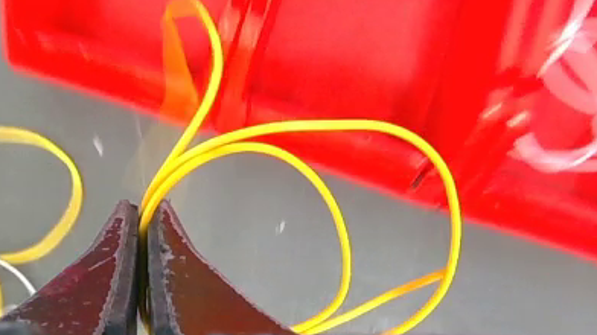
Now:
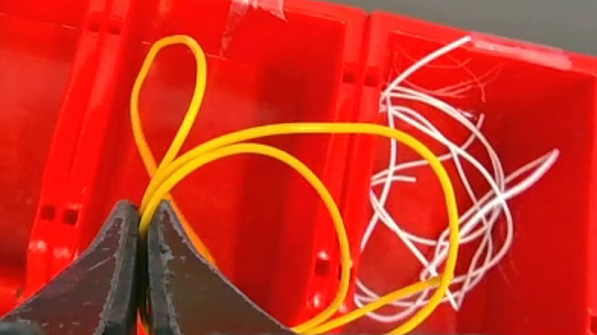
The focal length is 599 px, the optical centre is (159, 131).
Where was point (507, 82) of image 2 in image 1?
out of view
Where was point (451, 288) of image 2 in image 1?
out of view
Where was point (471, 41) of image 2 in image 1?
out of view
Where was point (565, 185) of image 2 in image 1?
out of view
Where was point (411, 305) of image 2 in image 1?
[579, 166]
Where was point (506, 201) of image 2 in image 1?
out of view
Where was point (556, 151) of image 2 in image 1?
out of view
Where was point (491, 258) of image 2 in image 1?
out of view
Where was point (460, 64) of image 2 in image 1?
out of view
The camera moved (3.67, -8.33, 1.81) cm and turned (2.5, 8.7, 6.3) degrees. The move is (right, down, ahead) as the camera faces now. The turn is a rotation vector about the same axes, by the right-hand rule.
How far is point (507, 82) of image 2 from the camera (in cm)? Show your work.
Match in image 1: out of view, so can't triangulate
Depth ≈ 30.1 cm
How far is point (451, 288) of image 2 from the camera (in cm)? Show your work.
Match in image 1: out of view, so can't triangulate
Depth ≈ 32.9 cm
